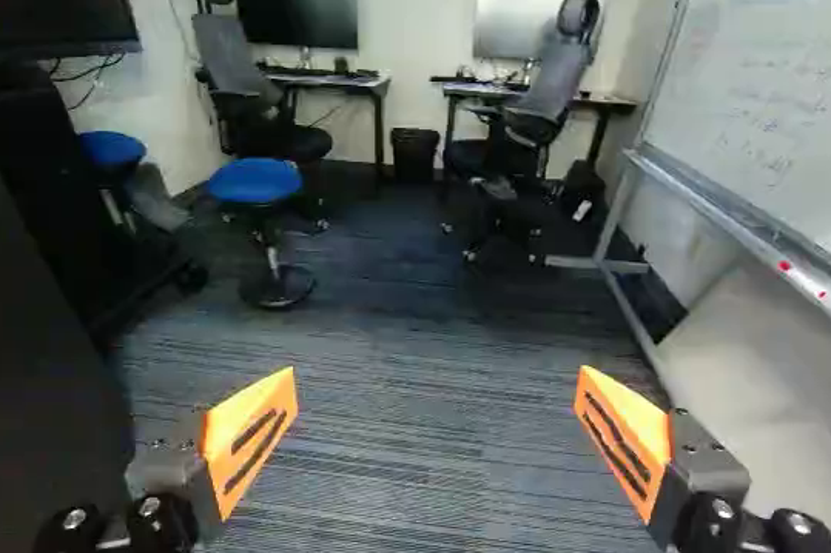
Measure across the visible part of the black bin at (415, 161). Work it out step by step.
Physical size ≈ 41.2 cm
Edge pixels: (415, 128), (415, 182)
Apparent size = 182 − 128 = 54 px
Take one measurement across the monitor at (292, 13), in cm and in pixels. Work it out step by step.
Physical size ≈ 80.9 cm
Edge pixels: (239, 11), (356, 17)
Apparent size = √((356 − 239)² + (17 − 11)²) = 117 px
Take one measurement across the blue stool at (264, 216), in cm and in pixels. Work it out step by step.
Physical size ≈ 60.9 cm
Edge pixels: (246, 159), (292, 304)
Apparent size = √((292 − 246)² + (304 − 159)²) = 152 px
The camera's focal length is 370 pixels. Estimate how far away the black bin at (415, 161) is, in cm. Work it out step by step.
Depth = focal length × physical size ÷ apparent size = 370 × 41.2 ÷ 54 = 282.3 cm
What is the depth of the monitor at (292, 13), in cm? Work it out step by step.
Depth = focal length × physical size ÷ apparent size = 370 × 80.9 ÷ 117 = 255.8 cm
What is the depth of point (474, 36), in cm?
254.3
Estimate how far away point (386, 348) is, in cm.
147.0
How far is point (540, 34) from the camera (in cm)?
248.6
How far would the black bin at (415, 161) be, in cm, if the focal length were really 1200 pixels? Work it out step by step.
Depth = focal length × physical size ÷ apparent size = 1200 × 41.2 ÷ 54 = 915.6 cm
